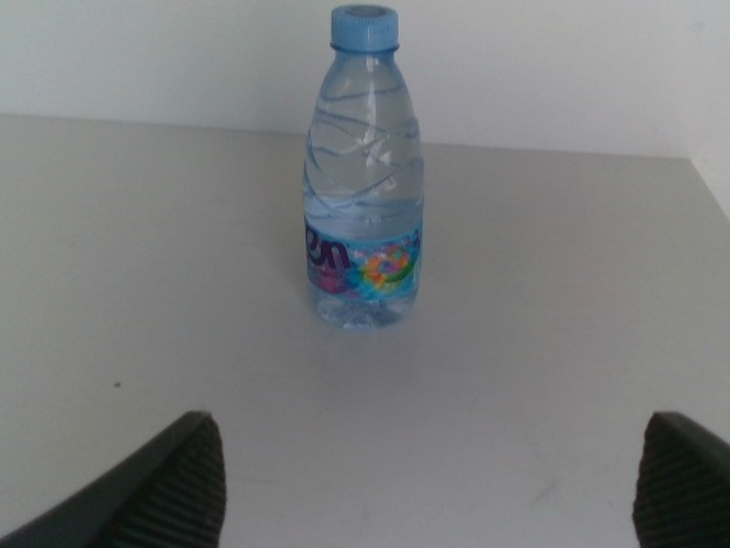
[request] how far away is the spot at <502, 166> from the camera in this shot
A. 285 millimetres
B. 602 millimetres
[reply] B.
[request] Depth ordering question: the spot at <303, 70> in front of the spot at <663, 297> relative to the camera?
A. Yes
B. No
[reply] B.
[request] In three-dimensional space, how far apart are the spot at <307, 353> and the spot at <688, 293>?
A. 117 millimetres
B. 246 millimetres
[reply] B.
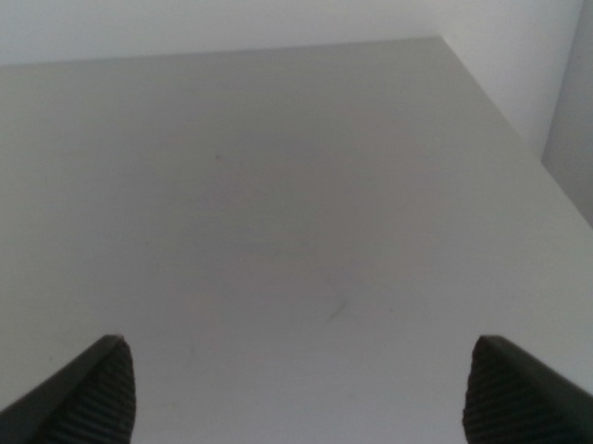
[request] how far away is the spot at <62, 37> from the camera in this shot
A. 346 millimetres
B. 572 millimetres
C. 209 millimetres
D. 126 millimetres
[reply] B.
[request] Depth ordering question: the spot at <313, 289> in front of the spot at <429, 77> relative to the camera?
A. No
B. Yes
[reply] B.
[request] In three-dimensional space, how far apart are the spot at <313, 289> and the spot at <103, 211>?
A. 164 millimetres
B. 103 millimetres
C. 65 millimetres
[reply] A.
